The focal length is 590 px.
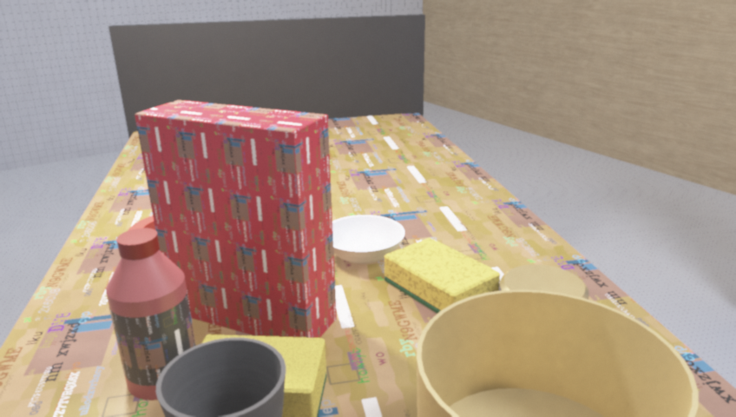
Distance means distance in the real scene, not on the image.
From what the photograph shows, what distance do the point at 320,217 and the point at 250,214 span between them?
0.06 m

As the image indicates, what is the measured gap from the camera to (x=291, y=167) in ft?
1.55

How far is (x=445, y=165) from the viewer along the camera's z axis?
3.324 ft

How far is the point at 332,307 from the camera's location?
1.890 ft

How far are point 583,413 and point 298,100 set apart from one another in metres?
0.98

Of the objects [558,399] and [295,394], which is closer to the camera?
[295,394]

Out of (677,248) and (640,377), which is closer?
(640,377)

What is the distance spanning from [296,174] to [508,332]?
21.1cm

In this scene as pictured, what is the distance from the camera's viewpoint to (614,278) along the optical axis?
205.0 centimetres

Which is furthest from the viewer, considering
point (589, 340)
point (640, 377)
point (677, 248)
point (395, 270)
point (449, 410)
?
point (677, 248)

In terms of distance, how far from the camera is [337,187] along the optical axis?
3.040 ft

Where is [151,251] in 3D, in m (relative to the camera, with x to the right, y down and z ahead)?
(-0.168, 0.033, 0.455)

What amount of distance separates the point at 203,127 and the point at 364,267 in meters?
0.27

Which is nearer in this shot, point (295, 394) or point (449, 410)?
point (449, 410)

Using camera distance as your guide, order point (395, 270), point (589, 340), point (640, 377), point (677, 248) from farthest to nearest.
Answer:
1. point (677, 248)
2. point (395, 270)
3. point (589, 340)
4. point (640, 377)

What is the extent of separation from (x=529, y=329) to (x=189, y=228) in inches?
12.40

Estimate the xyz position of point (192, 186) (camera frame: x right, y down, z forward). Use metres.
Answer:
(-0.158, -0.020, 0.526)

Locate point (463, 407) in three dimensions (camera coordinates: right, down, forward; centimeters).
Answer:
(7.5, 15.8, 46.5)

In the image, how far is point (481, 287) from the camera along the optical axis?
0.59 meters

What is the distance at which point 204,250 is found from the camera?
0.55 metres

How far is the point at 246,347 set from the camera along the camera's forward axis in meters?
0.41

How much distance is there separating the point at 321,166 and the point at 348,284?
0.613 ft

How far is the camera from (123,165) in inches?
41.06
